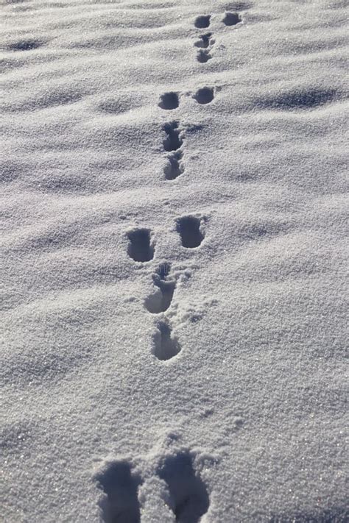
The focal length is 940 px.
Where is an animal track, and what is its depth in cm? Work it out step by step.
Position in the image: (160, 294)
Edges: (154, 313), (168, 265)
Apparent size = sqrt((168 - 154)^2 + (313 - 265)^2) = 50 px
Actual size: about 9.5 cm
Distance = focal length * actual size / apparent size = 940 * 9.5 / 50 = 178.6 cm
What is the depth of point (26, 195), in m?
2.01
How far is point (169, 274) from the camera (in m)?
1.81
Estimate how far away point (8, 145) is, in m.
2.15
